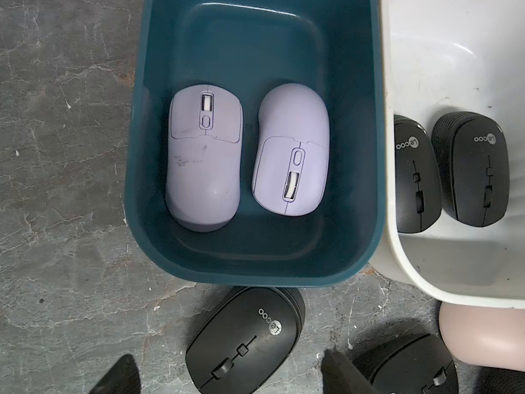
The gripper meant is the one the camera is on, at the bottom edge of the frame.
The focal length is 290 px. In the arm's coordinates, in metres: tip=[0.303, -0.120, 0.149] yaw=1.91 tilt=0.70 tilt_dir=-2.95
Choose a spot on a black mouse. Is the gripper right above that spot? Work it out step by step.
Black mouse: pixel (242, 346)
Spot straight below the gripper: (212, 324)
Error right in the picture ≈ 0.020 m
Error up in the picture ≈ -0.012 m
Picture right, in the arm's axes = (cos(yaw), sin(yaw)) = (cos(1.91), sin(1.91)) = (-0.333, 0.943)
Picture up, in the arm's axes = (-sin(yaw), cos(yaw)) = (-0.943, -0.333)
Move = error right * picture right + error up * picture up = 0.020 * (-0.333, 0.943) + (-0.012) * (-0.943, -0.333) = (0.005, 0.023) m
Goal = tip + move = (0.303, -0.120) + (0.005, 0.023) = (0.308, -0.097) m
Distance to move = sqrt(0.005^2 + 0.023^2) = 0.024 m
Lined up (within 0.02 m)? 0.024 >= 0.02, so no
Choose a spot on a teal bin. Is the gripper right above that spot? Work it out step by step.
Teal bin: pixel (248, 27)
Spot straight below the gripper: (212, 324)
Error right in the picture ≈ 0.030 m
Error up in the picture ≈ 0.243 m
Picture right, in the arm's axes = (cos(yaw), sin(yaw)) = (cos(1.91), sin(1.91)) = (-0.333, 0.943)
Picture up, in the arm's axes = (-sin(yaw), cos(yaw)) = (-0.943, -0.333)
Move = error right * picture right + error up * picture up = 0.030 * (-0.333, 0.943) + 0.243 * (-0.943, -0.333) = (-0.239, -0.053) m
Goal = tip + move = (0.303, -0.120) + (-0.239, -0.053) = (0.064, -0.173) m
Distance to move = sqrt((-0.239)^2 + (-0.053)^2) = 0.245 m
Lined up (within 0.02 m)? 0.245 >= 0.02, so no
